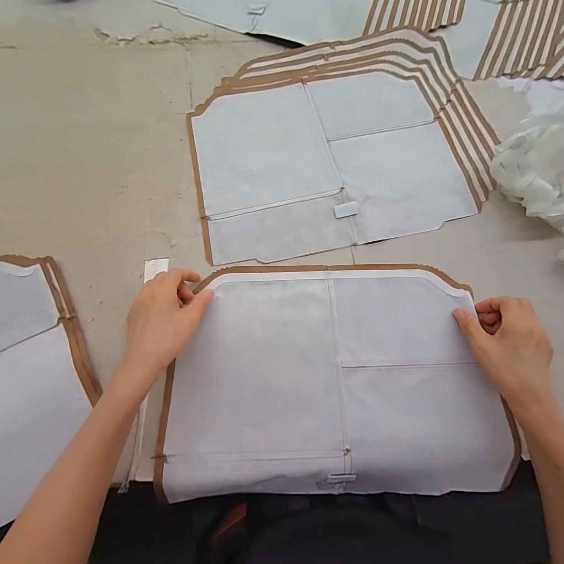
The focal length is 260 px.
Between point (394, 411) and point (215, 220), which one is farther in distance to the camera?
point (215, 220)

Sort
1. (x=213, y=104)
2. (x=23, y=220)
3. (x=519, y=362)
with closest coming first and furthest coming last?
1. (x=519, y=362)
2. (x=23, y=220)
3. (x=213, y=104)

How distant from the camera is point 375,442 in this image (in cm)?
30.7

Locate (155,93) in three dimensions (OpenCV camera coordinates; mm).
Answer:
(-225, -336, 468)

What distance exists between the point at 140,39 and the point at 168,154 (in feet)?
0.899

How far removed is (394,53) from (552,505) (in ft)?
2.305

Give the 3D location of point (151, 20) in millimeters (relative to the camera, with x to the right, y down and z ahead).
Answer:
(-254, -510, 512)

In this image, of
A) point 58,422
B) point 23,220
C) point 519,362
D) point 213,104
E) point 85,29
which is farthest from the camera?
point 85,29

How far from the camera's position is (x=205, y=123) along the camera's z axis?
0.439 metres

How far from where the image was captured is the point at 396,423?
0.315 meters

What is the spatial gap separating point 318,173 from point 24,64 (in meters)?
0.571

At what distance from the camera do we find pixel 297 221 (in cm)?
37.8

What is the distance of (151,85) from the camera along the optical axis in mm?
472

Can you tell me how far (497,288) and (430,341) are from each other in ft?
0.484

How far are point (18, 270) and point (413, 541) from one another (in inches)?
23.38

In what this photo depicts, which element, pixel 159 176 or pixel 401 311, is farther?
pixel 159 176

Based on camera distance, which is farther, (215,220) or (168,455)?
(215,220)

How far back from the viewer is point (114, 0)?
0.529 meters

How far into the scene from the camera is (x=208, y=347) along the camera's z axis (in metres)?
0.335

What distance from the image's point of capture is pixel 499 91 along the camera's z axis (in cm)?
48.8

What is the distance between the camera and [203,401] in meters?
0.317

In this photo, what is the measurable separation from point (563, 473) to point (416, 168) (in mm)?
405

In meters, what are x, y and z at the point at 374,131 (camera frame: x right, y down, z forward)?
(0.153, -0.250, 0.435)
